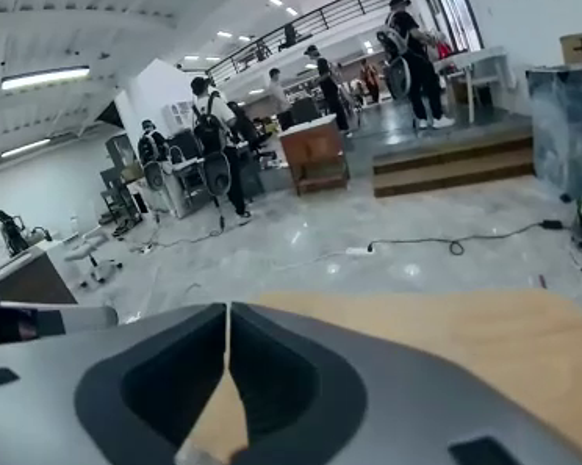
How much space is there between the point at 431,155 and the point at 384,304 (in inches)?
80.55

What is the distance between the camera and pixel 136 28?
178.6 cm

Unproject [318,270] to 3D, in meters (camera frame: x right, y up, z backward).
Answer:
(0.177, -0.240, -1.569)

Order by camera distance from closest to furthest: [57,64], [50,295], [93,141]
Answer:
[50,295], [57,64], [93,141]

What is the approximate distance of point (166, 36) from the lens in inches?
91.91

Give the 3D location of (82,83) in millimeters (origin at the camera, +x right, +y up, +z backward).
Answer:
(-3335, 2389, -2395)

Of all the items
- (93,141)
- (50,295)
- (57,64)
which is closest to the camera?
(50,295)

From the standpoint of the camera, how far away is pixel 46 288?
0.971 metres

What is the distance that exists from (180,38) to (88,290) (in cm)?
361.7

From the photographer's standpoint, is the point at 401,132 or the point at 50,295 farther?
the point at 401,132

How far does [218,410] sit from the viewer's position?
0.466 m

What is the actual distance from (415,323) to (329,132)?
2115 millimetres

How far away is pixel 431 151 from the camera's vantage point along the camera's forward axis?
2198 mm

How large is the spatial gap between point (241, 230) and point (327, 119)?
57.63 inches

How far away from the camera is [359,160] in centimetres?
268.7

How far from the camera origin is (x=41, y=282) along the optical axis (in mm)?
946

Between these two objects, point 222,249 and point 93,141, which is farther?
point 93,141

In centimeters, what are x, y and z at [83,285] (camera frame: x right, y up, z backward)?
(-233.7, -73.8, -210.4)

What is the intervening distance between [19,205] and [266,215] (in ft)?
17.211

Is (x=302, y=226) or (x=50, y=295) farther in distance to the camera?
(x=302, y=226)

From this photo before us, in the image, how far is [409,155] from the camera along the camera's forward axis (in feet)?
7.560

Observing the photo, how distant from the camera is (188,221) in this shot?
3137 mm

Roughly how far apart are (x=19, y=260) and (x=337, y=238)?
2.242 m
